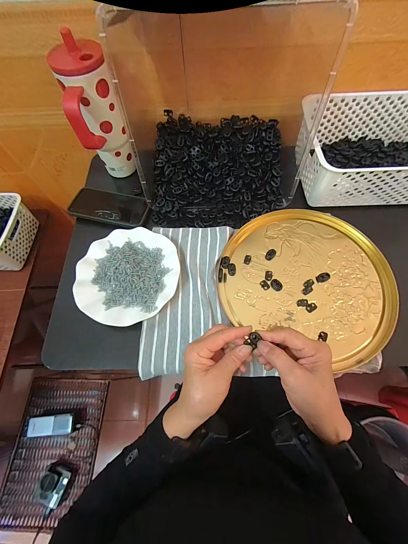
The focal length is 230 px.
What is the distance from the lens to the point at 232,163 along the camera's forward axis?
0.480 metres

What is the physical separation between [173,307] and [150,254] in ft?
0.361

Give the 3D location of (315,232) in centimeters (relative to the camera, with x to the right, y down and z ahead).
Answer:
(21.7, -7.7, 45.5)

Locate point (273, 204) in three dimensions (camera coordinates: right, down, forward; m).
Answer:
(0.145, -0.140, 0.482)

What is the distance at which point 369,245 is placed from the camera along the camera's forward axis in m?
0.433

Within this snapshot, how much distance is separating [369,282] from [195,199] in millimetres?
363

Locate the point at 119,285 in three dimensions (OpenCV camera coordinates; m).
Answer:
(-0.150, 0.024, 0.415)

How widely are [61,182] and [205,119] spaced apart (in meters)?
0.443

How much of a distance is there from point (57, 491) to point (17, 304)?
0.515 m

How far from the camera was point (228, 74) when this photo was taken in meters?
0.435

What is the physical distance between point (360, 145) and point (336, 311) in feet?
1.297

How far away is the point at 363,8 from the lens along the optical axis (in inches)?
14.26

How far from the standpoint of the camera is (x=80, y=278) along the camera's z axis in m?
0.417

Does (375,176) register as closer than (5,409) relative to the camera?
Yes

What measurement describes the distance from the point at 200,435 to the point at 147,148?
55.8cm

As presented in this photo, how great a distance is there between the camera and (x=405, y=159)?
1.699ft

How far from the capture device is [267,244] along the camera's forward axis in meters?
0.452

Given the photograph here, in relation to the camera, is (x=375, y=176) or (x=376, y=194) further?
(x=376, y=194)

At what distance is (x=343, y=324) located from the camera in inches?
15.19

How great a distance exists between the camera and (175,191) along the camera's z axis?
1.580ft
